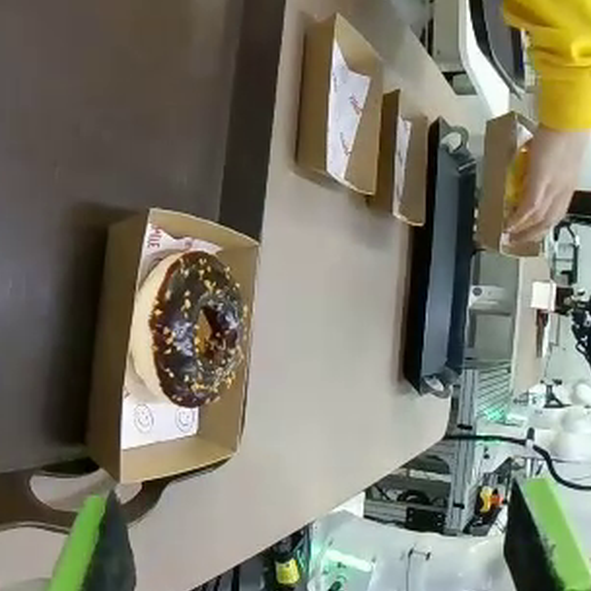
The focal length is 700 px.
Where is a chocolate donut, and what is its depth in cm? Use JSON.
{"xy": [189, 302], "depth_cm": 39.9}
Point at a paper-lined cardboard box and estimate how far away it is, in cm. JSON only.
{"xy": [391, 158], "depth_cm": 76.8}
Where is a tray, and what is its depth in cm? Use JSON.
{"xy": [98, 80], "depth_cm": 36.0}
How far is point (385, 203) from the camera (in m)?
0.769
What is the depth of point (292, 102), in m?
0.585
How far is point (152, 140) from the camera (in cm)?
40.9
